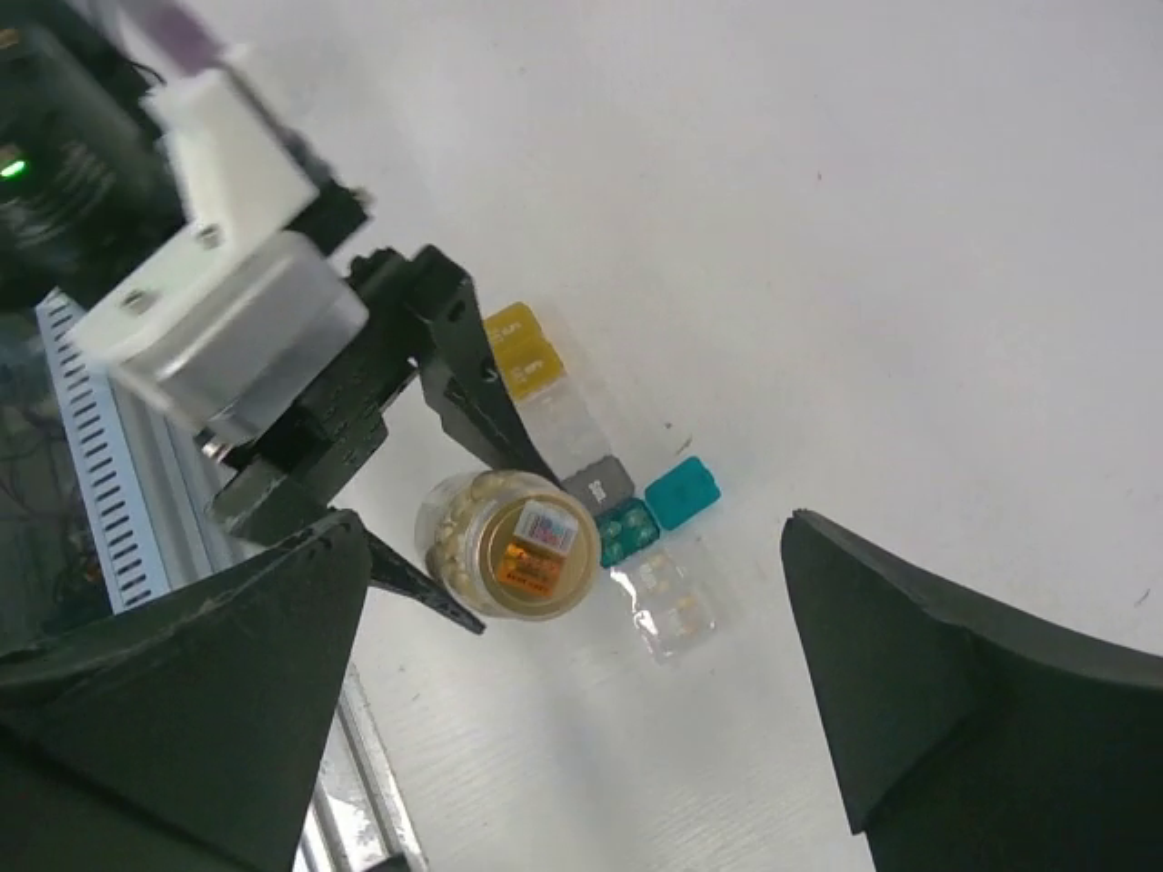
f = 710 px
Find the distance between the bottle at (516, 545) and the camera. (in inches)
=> About 8 inches.
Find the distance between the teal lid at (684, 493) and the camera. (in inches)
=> About 15 inches.
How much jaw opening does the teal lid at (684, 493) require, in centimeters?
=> The teal lid at (684, 493): about 3 centimeters.
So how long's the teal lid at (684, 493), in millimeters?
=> 39 millimeters, roughly.
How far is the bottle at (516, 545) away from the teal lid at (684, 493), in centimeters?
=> Close to 20 centimeters.
